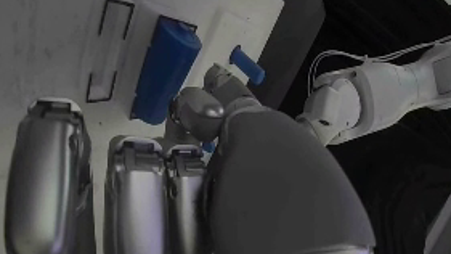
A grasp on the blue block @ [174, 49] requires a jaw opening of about 28 mm.
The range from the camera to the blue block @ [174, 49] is 134 mm.
